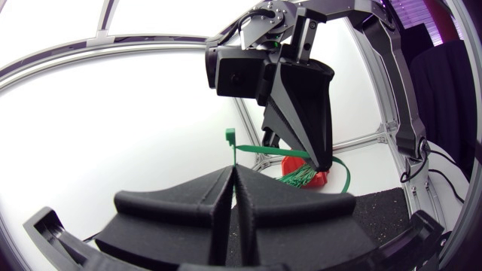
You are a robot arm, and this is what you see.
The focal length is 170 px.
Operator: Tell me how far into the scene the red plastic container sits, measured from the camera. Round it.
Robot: Close to 0.61 m.
